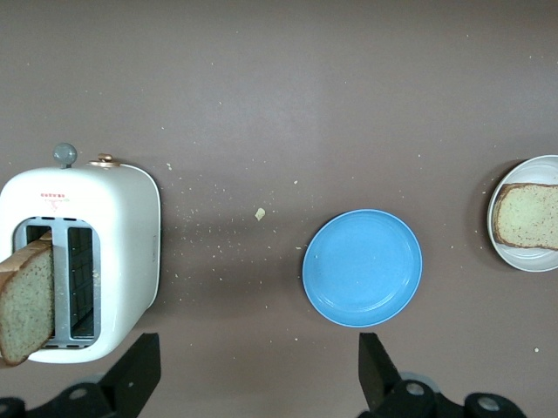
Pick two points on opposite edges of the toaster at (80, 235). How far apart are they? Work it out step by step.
Actual span ≈ 22.0 cm
Edges: (80, 167), (80, 362)
Apparent span = 362 - 167 = 195 px
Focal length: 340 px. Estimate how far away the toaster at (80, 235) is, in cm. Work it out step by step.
Depth = focal length × actual span / apparent span = 340 × 22.0 / 195 = 38.4 cm
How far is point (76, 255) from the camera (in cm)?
38.5
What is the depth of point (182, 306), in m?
0.548
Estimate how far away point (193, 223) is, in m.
0.529
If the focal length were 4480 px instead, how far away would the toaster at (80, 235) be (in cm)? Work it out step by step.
Depth = focal length × actual span / apparent span = 4480 × 22.0 / 195 = 505.4 cm
